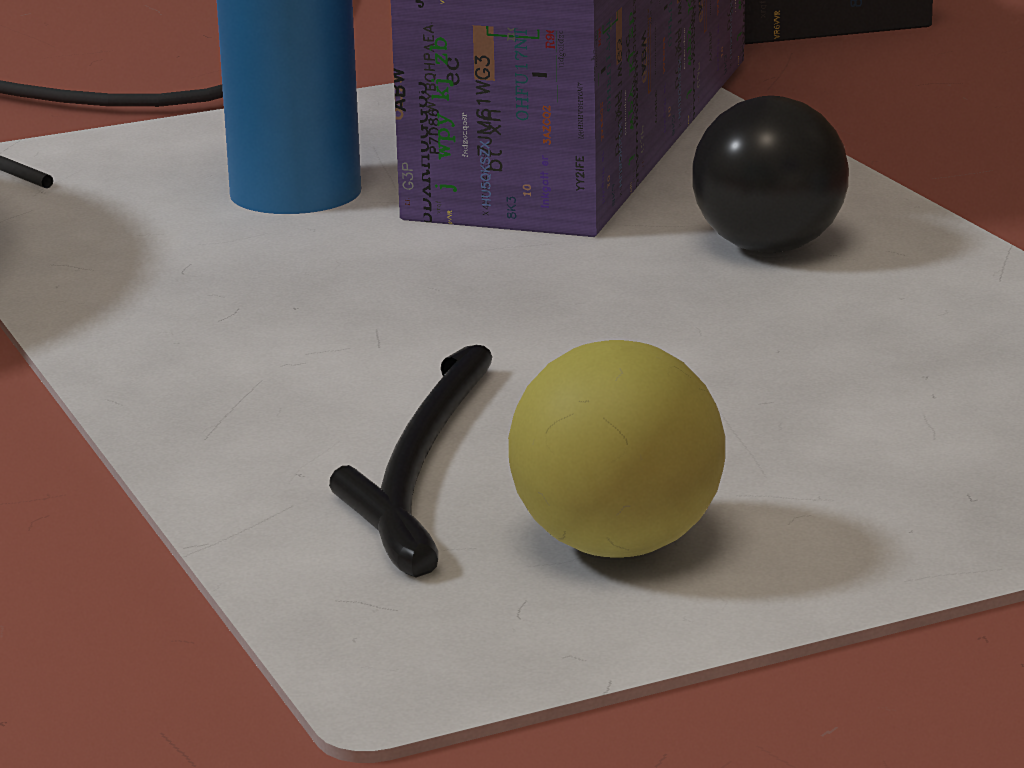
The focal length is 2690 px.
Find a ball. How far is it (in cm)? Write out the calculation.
Location: (616, 448)
Opposite edges: (616, 340), (616, 557)
Apparent size = 557 - 340 = 217 px
True size: about 4.2 cm
Depth = focal length * true size / apparent size = 2690 * 4.2 / 217 = 52.1 cm
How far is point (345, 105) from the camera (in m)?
0.72
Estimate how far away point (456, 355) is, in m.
0.61
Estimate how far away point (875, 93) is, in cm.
82.2
